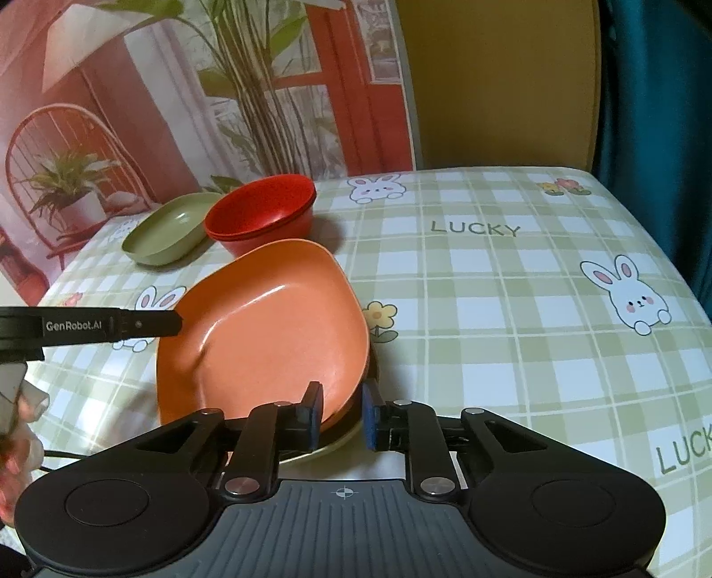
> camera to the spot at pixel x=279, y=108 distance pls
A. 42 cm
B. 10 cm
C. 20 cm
A
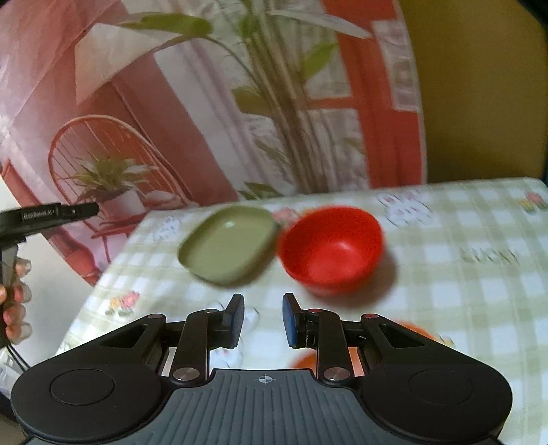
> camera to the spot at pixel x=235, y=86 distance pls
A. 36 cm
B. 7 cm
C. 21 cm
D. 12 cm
A
